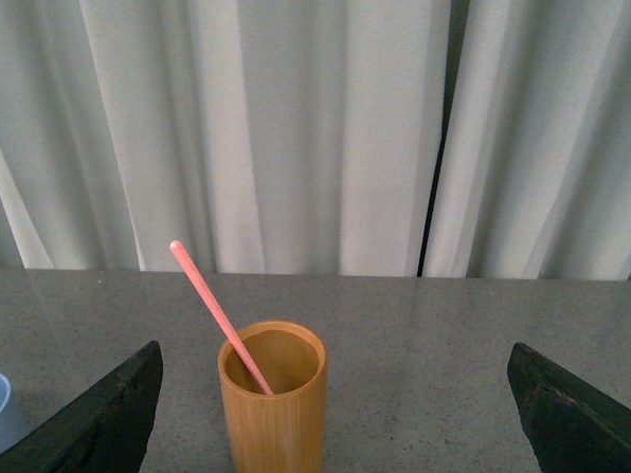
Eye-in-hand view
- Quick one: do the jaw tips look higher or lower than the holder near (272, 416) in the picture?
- Higher
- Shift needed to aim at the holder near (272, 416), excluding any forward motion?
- Left by 2.2 cm and down by 16.6 cm
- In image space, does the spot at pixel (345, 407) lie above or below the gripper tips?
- Below
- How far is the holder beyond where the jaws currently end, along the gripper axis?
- Approximately 11.9 cm
